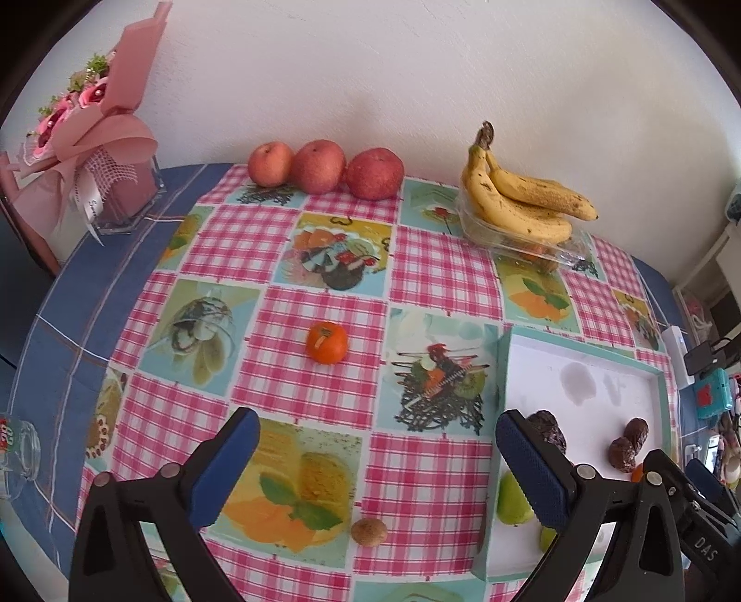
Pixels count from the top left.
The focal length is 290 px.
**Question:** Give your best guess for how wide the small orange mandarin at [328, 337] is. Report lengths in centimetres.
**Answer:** 3.3 cm.

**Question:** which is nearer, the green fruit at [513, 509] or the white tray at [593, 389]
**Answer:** The green fruit.

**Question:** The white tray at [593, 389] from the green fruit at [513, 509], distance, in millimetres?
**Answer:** 176 mm.

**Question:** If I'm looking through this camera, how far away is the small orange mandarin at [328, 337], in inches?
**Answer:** 8.6 in.

